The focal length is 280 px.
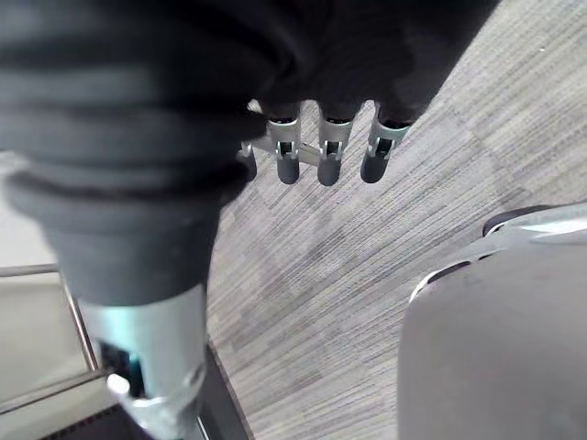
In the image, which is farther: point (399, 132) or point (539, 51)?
point (539, 51)

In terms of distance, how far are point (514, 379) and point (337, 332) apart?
623 millimetres

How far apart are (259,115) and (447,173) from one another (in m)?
0.576

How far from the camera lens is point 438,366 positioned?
0.136 meters

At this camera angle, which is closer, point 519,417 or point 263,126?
point 263,126

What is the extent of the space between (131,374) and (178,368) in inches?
0.44

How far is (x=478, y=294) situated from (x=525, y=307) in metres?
0.027

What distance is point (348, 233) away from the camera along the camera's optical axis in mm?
663

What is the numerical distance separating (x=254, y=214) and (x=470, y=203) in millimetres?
540

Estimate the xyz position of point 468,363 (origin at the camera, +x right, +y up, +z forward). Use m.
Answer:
(0.082, -0.059, 0.124)

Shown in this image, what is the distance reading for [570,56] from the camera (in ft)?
1.409

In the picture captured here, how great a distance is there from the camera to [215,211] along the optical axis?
0.201 feet

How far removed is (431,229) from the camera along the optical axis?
0.557 meters

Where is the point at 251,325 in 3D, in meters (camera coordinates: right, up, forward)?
(-0.106, -0.295, 0.864)

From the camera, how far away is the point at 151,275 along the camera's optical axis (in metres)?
0.061

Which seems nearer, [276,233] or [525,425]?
[525,425]

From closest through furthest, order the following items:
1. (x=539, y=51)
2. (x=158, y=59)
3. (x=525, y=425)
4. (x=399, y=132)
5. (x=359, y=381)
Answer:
(x=158, y=59), (x=525, y=425), (x=399, y=132), (x=539, y=51), (x=359, y=381)

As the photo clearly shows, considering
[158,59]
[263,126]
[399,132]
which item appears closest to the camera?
[158,59]

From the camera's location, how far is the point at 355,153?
639 millimetres

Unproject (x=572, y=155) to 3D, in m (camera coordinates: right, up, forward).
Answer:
(0.461, 0.122, 0.437)

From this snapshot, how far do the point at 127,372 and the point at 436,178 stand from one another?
1.968 ft

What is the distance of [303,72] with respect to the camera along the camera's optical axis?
6.8 centimetres

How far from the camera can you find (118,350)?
67 mm
